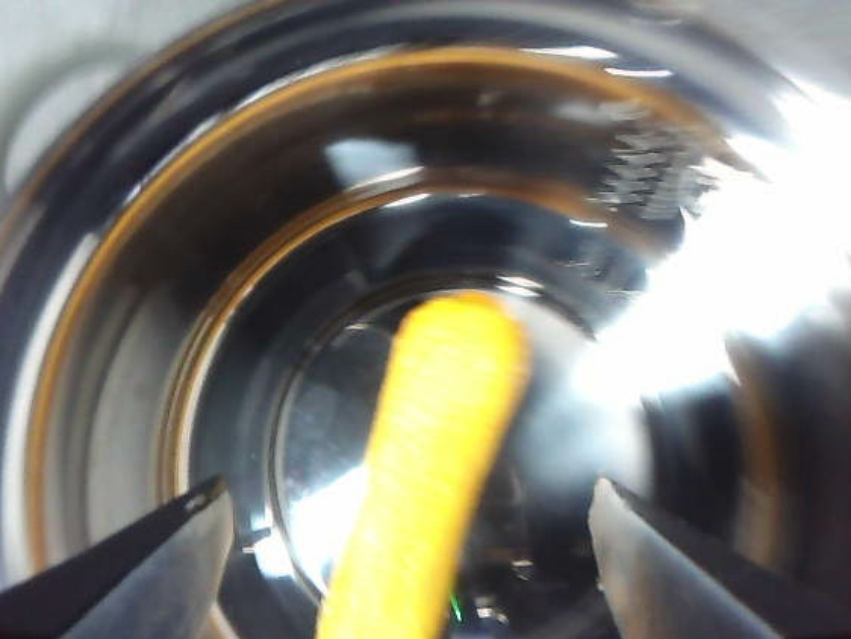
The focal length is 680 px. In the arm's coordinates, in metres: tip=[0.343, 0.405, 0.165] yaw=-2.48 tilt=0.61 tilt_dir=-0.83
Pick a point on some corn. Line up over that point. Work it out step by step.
Corn: pixel (423, 501)
Going straight down, the gripper lands at: (420, 502)
Gap right in the picture ≈ 0.001 m
Gap up in the picture ≈ 0.001 m
Picture right, in the arm's axes = (cos(yaw), sin(yaw)) = (cos(-2.48), sin(-2.48)) = (-0.789, -0.614)
Picture up, in the arm's axes = (-sin(yaw), cos(yaw)) = (0.614, -0.789)
Move = gap right × picture right + gap up × picture up = 0.001 × (-0.789, -0.614) + 0.001 × (0.614, -0.789) = (0.000, -0.001) m
Target = tip + move = (0.343, 0.405) + (0.000, -0.001) = (0.343, 0.404) m
Distance to move = √(0.000² + (-0.001)²) = 0.001 m
Already lined up (within 0.02 m)? 0.001 < 0.02, so yes
